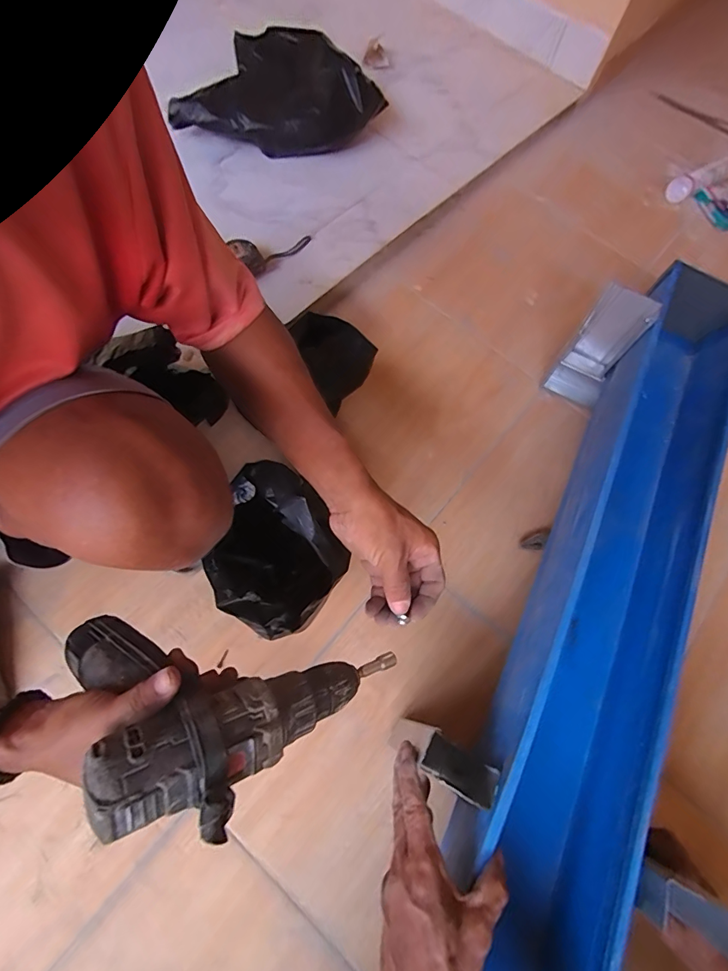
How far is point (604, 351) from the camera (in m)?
0.644
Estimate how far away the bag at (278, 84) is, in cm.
84.3
